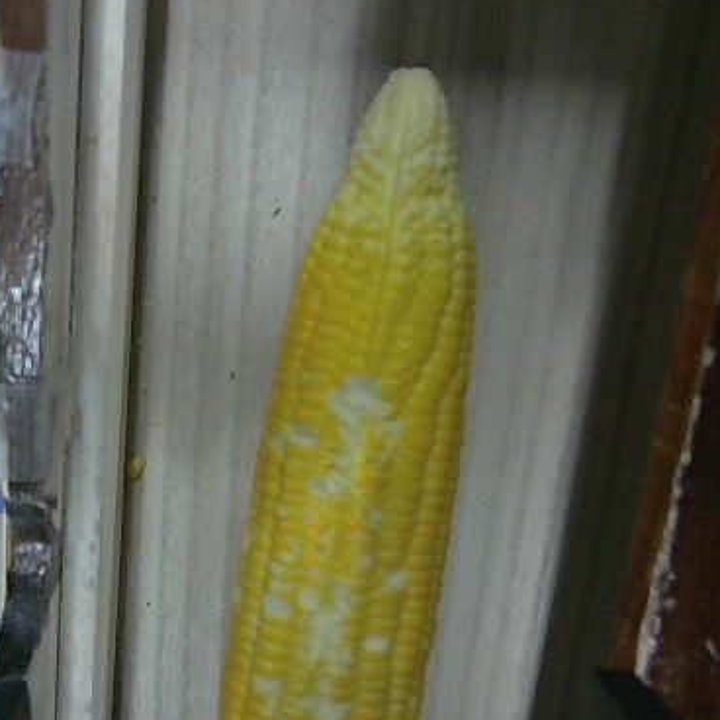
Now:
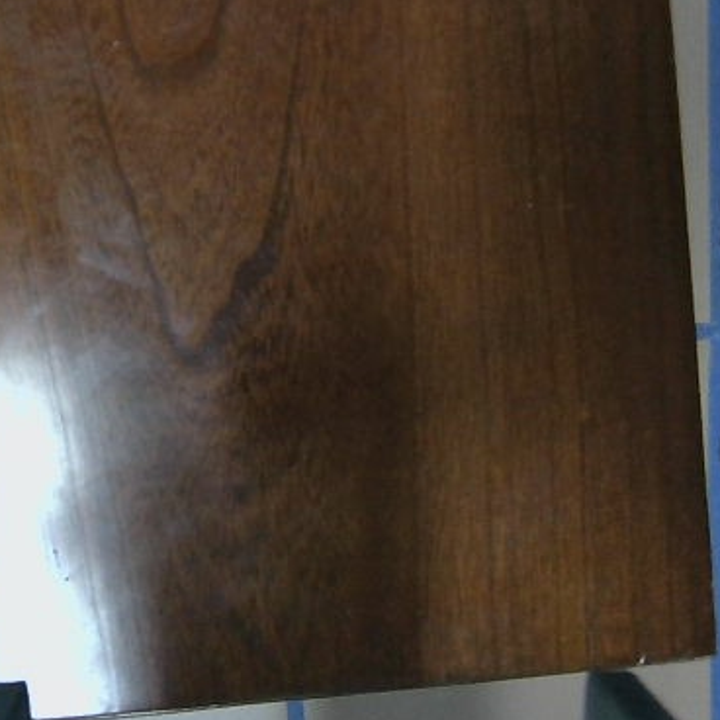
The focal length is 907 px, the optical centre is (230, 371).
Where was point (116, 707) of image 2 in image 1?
out of view
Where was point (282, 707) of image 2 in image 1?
out of view
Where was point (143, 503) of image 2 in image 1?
out of view
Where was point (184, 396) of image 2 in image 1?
out of view
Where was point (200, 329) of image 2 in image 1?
out of view
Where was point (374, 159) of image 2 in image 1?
out of view
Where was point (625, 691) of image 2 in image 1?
on the gripper
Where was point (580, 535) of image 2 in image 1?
out of view
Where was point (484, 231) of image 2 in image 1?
out of view
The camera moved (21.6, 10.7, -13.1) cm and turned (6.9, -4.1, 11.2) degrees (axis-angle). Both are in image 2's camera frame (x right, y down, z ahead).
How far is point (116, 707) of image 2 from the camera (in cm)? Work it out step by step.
Match in image 1: out of view, so can't triangulate
Depth by eye ≈ 29.9 cm
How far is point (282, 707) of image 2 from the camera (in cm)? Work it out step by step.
Match in image 1: out of view, so can't triangulate
Depth by eye ≈ 50.9 cm
